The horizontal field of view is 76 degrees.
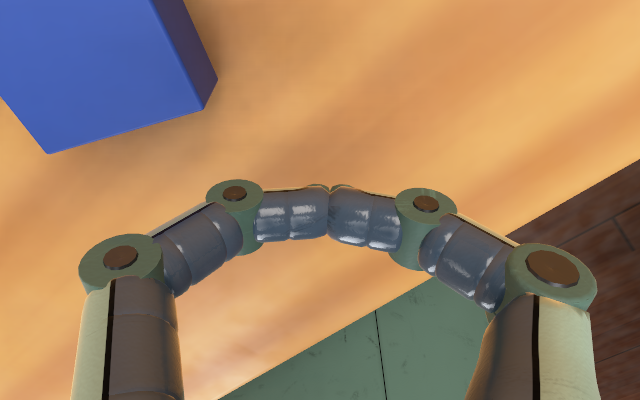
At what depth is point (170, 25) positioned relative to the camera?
0.089 metres

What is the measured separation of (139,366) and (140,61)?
0.069 meters

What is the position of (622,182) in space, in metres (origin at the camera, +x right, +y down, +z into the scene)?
(0.539, -0.031, 0.727)

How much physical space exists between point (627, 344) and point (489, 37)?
4.075 feet

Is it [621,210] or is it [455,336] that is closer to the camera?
[455,336]

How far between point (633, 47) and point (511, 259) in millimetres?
88

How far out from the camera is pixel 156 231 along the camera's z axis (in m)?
0.067

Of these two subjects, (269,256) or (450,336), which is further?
(450,336)

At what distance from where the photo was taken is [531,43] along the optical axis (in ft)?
0.357

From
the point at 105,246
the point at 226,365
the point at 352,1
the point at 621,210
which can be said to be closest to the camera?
the point at 105,246

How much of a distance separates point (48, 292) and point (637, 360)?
4.476 ft

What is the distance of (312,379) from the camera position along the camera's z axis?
0.890 feet

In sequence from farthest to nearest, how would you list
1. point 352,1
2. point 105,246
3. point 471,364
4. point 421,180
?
point 471,364
point 421,180
point 352,1
point 105,246

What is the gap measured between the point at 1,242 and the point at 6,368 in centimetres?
8.8

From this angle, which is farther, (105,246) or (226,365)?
(226,365)

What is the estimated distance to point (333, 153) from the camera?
12.8cm

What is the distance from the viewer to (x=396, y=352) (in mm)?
280

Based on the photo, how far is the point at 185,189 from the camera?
0.135 metres

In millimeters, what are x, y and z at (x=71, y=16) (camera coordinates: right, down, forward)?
(-51, -38, 84)

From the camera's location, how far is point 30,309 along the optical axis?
0.555 ft

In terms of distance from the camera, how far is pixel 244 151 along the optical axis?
127 millimetres

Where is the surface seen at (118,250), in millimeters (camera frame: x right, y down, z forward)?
(-30, 8, 61)

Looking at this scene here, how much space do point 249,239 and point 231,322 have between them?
114mm
